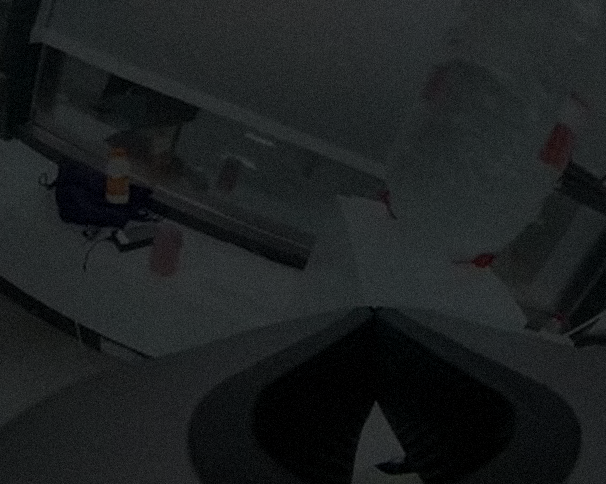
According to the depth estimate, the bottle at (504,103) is 30.9 centimeters from the camera.
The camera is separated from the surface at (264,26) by 82.7 centimeters.
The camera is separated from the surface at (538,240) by 128.4 centimeters.
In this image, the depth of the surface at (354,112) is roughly 93.1 centimeters.
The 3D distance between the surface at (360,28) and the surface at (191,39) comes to 52.2 centimeters.
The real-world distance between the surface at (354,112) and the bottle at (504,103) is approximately 67.1 centimeters.
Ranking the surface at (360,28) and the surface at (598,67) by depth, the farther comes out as the surface at (360,28).
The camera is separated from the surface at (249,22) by 82.5 centimeters.
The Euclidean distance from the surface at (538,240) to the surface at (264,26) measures 146.2 centimeters.
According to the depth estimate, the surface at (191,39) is 87.1 centimeters from the camera.
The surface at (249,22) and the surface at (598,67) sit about 89.8 centimeters from each other.
